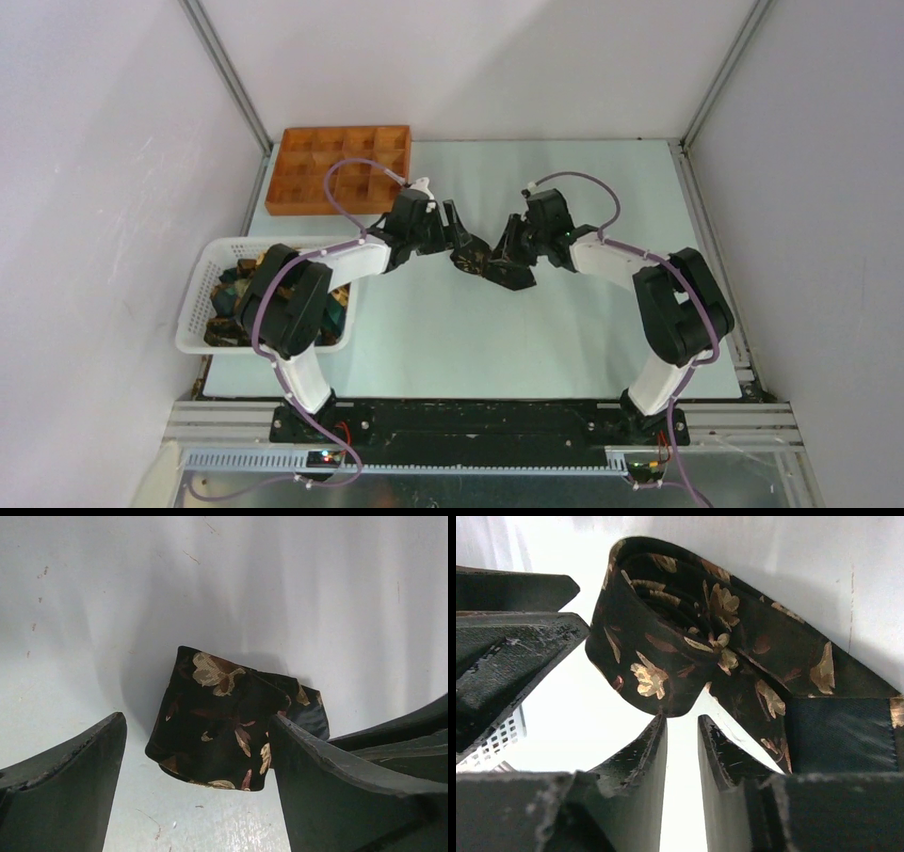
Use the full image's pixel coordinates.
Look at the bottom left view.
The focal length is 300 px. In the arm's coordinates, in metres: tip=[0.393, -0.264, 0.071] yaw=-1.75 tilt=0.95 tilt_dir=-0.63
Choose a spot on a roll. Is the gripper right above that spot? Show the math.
Roll: at (218, 726)
Going straight down, the gripper lands at: (183, 717)
Offset right in the image ≈ 0.015 m
Offset up in the image ≈ -0.005 m
Image right, in the arm's axes = (cos(yaw), sin(yaw)) = (cos(-1.75), sin(-1.75)) = (-0.178, -0.984)
Image up, in the arm's axes = (-sin(yaw), cos(yaw)) = (0.984, -0.178)
Move = offset right * image right + offset up * image up = 0.015 * (-0.178, -0.984) + (-0.005) * (0.984, -0.178) = (-0.008, -0.014) m
New position = tip + move = (0.393, -0.264) + (-0.008, -0.014) = (0.385, -0.278) m
Distance to move = sqrt((-0.008)^2 + (-0.014)^2) = 0.016 m
Lined up (within 0.02 m)? 0.016 < 0.02, so yes
